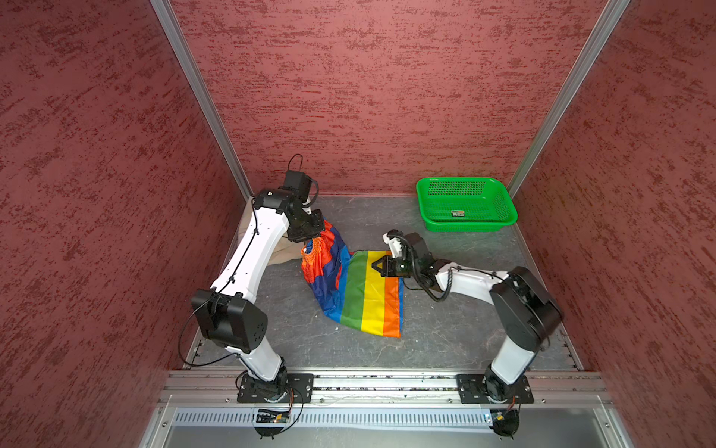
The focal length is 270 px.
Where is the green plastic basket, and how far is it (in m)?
(480, 205), 1.212 m
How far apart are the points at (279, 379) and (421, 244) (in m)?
0.494
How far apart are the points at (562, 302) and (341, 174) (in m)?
0.955
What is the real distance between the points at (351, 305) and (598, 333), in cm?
73.3
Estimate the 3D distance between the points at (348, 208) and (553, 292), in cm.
85.2
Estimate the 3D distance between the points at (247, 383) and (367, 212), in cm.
73.2
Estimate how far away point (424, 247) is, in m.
0.741
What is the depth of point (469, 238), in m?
1.101
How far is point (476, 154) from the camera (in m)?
1.102
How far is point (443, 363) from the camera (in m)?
0.799
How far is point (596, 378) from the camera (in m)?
0.792
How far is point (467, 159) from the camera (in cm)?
111.8
